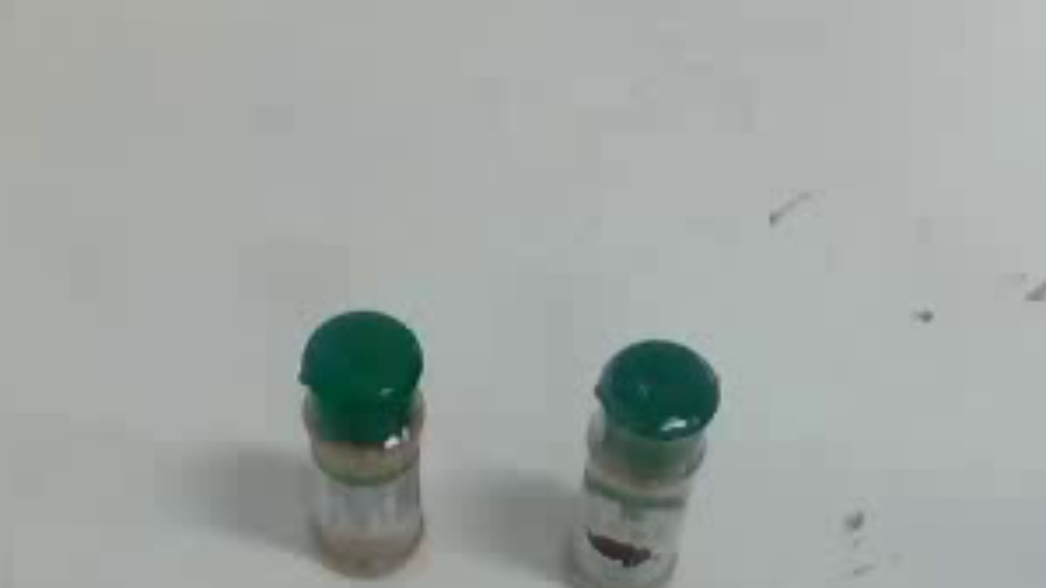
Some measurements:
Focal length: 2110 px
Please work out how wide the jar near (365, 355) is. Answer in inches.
1.3
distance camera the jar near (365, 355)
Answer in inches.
25.1
